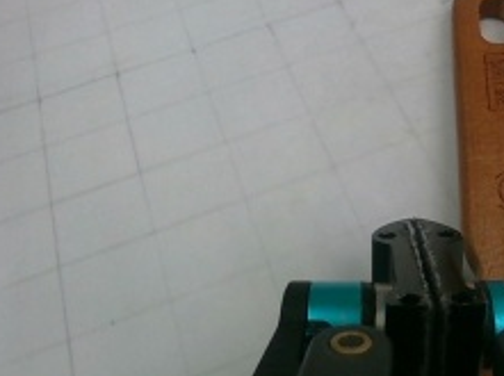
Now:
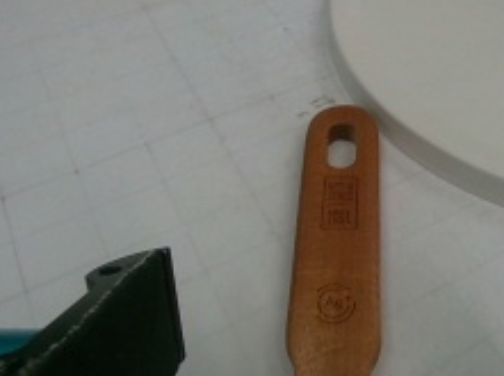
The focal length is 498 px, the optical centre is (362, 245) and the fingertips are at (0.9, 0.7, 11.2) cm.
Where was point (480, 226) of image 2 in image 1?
out of view
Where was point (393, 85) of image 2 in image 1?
out of view
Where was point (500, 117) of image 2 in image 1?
out of view
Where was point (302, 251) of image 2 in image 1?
[470, 135]
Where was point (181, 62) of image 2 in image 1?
out of view
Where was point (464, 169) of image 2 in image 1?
out of view
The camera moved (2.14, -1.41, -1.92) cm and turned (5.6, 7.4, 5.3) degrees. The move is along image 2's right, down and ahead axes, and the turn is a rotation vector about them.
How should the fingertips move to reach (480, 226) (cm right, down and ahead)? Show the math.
Same point in image 1: out of view, so can't triangulate
Depth ≈ 15.8 cm
Right of the camera = (x - centre x) × depth / focal length = (480 - 362) × 15.8 / 498 = 3.7 cm
Down from the camera = (y - centre y) × depth / focal length = (226 - 245) × 15.8 / 498 = -0.6 cm
From the fingertips = (right, down, depth) - fingertips = (3.7, -0.6, 15.8) - (0.9, 0.7, 11.2) = (2.8, -1.3, 4.6) cm
If I closed now, would that point be between the fingertips? no
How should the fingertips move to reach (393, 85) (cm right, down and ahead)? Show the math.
Same point in image 1: out of view, so can't triangulate
Depth ≈ 17.5 cm
Right of the camera = (x - centre x) × depth / focal length = (393 - 362) × 17.5 / 498 = 1.1 cm
Down from the camera = (y - centre y) × depth / focal length = (85 - 245) × 17.5 / 498 = -5.6 cm
From the fingertips = (right, down, depth) - fingertips = (1.1, -5.6, 17.5) - (0.9, 0.7, 11.2) = (0.2, -6.3, 6.3) cm
If I closed now, would that point be between the fingertips? no
